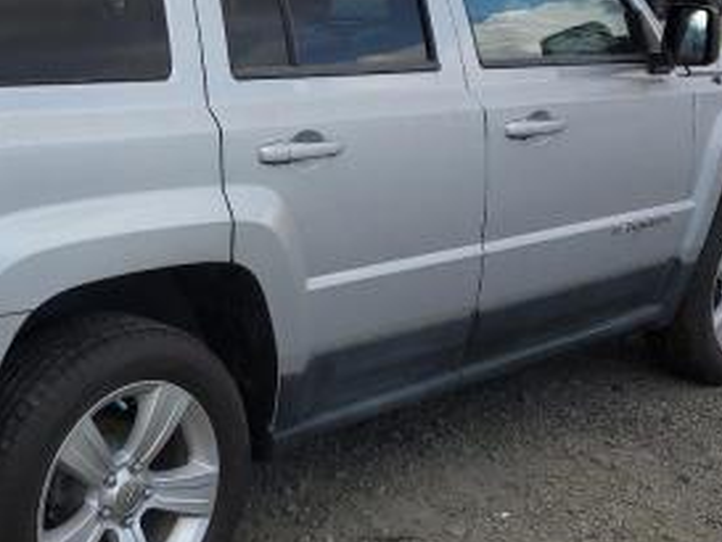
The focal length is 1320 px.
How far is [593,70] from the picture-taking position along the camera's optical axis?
4.21 metres

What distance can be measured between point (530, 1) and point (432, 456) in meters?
1.45

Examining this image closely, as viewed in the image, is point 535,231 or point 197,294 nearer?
point 197,294

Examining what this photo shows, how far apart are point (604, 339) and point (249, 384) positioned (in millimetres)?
1593

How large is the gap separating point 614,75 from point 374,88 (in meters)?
1.16

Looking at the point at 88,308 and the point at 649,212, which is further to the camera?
the point at 649,212

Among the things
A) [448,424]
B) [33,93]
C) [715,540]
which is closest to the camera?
[33,93]

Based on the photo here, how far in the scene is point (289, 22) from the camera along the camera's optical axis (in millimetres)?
3279

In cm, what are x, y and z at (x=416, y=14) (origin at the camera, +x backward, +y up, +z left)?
(-365, 71, -15)

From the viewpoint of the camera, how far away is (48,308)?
2807mm

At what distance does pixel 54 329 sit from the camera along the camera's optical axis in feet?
9.33

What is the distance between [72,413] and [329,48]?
1.18m

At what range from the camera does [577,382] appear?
16.7ft

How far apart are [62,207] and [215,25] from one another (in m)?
0.65

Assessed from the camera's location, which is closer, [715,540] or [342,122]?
[342,122]

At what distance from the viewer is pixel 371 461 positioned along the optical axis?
422 centimetres

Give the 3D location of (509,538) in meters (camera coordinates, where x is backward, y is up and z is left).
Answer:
(-3.80, -0.73, -0.40)

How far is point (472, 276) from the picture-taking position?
12.4 feet

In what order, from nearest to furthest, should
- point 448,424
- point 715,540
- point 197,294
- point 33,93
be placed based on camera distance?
1. point 33,93
2. point 197,294
3. point 715,540
4. point 448,424

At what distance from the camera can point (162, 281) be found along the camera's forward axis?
311cm

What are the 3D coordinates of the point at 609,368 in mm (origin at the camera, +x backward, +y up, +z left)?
(-5236, -365, -929)

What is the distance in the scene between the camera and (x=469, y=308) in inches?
150

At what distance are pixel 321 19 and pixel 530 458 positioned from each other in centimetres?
170
